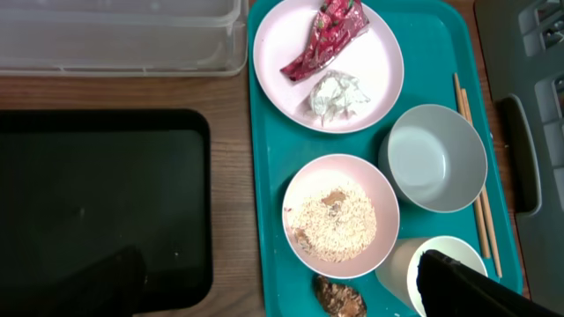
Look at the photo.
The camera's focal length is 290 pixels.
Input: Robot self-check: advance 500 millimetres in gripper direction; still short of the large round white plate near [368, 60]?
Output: no
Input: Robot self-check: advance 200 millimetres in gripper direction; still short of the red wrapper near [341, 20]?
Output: yes
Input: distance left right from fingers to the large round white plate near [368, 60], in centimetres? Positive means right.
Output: 11.0
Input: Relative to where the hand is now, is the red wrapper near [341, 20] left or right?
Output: right
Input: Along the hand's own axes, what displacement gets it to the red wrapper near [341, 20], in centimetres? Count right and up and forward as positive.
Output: 6.9, 7.1, 30.7
